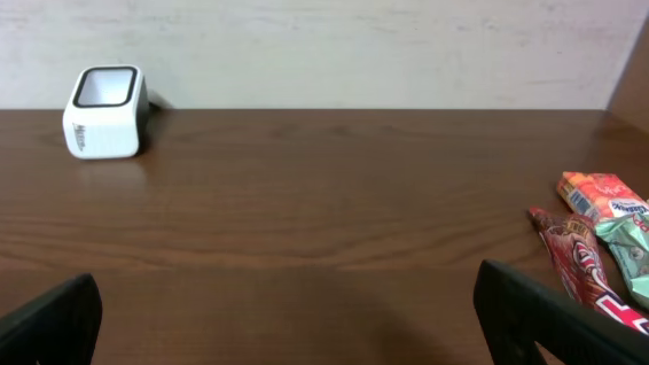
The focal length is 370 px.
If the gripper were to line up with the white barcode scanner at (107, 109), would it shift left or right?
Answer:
Confirmed: left.
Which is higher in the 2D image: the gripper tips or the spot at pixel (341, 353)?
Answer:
The gripper tips are higher in the 2D image.
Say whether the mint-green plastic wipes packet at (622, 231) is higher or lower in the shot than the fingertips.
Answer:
In the shot, the mint-green plastic wipes packet at (622, 231) appears higher than the fingertips.
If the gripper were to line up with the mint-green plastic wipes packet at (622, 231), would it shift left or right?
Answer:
Confirmed: right.
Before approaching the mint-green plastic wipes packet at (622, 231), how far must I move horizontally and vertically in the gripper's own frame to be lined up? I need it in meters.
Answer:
Move 0.305 m right and 0.119 m down.
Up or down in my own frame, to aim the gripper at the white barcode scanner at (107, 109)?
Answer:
The gripper should go down.
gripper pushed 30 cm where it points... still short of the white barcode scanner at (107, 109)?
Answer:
yes
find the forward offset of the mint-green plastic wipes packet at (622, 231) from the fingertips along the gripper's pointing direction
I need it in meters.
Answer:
Approx. 0.206 m.
